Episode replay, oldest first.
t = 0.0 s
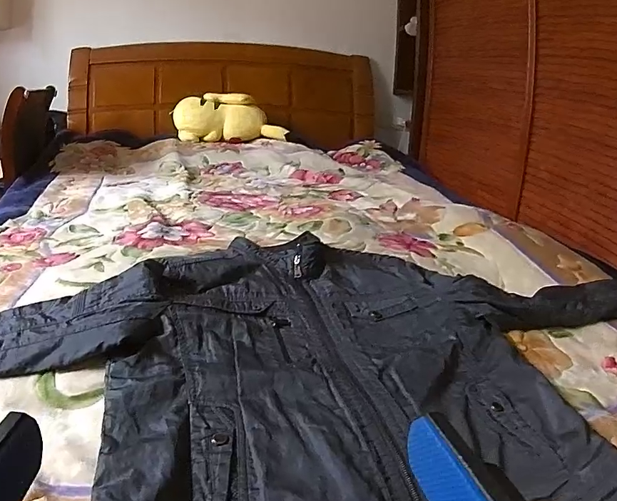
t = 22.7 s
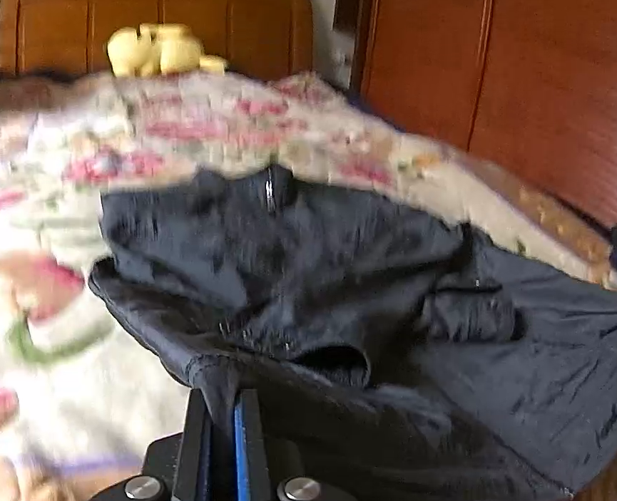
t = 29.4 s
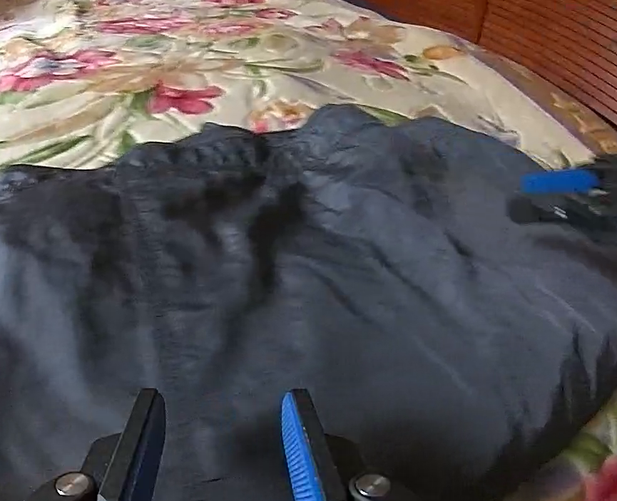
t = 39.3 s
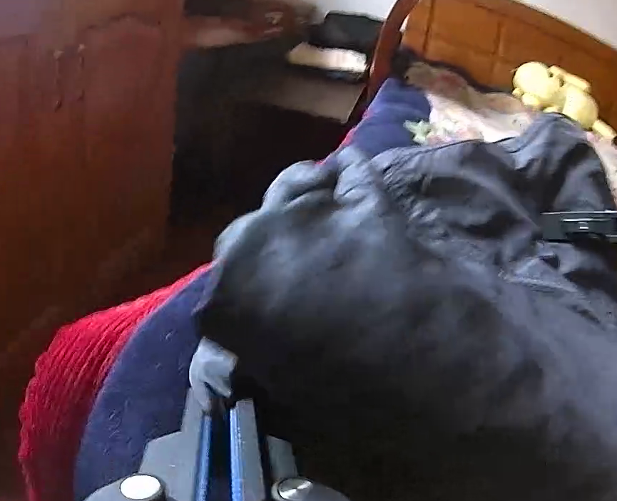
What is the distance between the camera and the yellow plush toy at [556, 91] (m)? 1.46 metres
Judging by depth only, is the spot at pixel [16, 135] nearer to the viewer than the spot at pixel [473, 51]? yep
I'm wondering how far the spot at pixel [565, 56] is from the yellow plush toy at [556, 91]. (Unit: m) 0.33 metres
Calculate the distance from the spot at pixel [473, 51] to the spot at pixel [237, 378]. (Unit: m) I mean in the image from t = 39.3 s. 1.96 metres
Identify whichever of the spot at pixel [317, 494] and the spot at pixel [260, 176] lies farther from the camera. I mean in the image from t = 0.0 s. the spot at pixel [260, 176]
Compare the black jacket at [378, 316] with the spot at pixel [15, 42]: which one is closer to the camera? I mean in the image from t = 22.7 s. the black jacket at [378, 316]
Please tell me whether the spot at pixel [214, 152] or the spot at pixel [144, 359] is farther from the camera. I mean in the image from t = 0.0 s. the spot at pixel [214, 152]
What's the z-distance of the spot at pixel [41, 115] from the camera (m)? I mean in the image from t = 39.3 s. 0.56 metres
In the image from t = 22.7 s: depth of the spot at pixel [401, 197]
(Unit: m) 0.85 metres
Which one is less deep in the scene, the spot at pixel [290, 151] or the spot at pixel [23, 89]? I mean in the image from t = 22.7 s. the spot at pixel [290, 151]
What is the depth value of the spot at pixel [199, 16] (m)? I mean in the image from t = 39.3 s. 1.01 metres
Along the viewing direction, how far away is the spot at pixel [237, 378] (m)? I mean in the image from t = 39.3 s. 0.11 metres
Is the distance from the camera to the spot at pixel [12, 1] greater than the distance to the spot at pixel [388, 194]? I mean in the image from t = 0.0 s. yep
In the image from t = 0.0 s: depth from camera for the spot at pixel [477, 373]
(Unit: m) 0.51 metres
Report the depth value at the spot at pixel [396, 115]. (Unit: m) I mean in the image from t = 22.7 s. 1.64 metres
